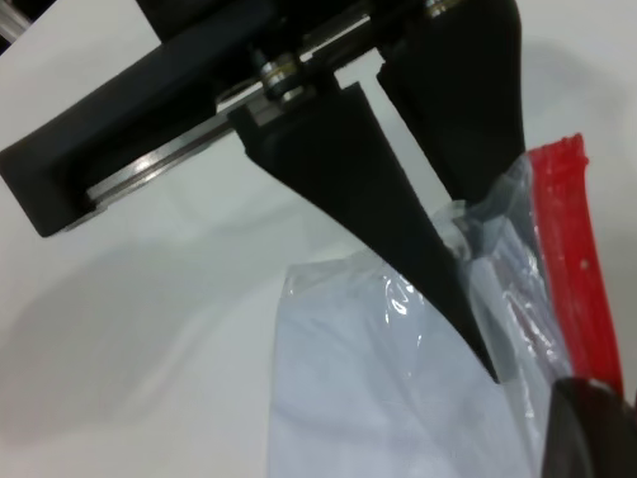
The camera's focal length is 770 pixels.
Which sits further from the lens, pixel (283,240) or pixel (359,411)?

pixel (283,240)

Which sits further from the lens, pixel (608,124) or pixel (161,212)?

pixel (161,212)

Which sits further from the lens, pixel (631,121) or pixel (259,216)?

pixel (259,216)

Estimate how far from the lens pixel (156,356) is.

15.4 in

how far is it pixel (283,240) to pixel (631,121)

6.5 in

